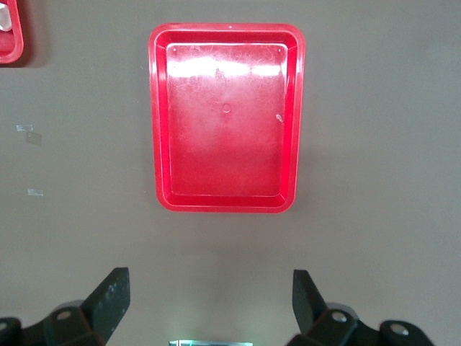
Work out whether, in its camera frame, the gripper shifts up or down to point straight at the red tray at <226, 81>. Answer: up
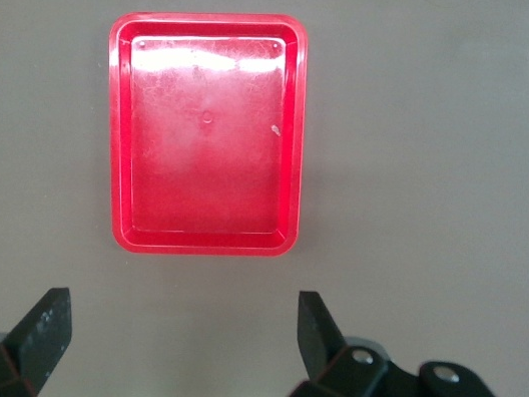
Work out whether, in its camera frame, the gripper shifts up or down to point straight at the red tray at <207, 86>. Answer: up
